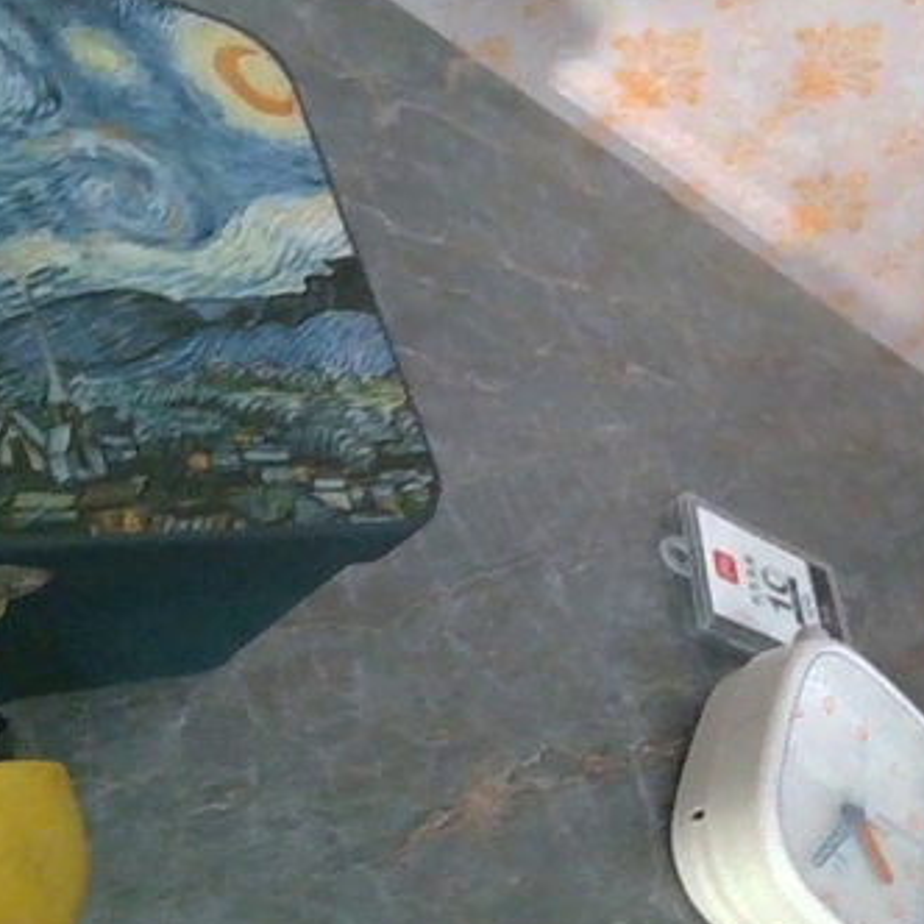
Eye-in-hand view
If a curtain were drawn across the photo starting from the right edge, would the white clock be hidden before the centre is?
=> yes
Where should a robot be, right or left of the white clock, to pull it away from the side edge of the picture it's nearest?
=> left
